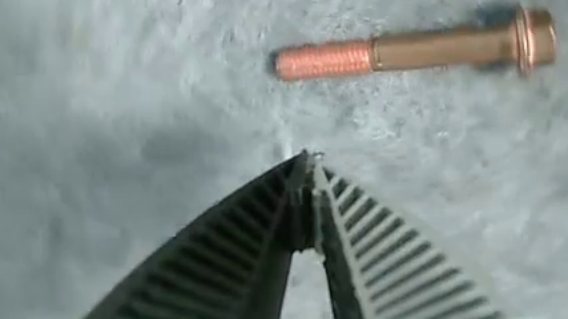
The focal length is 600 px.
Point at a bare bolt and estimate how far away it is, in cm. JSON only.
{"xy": [414, 47], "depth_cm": 16.4}
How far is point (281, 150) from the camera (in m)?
0.185
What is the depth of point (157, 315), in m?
0.083
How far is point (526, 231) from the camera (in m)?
0.178
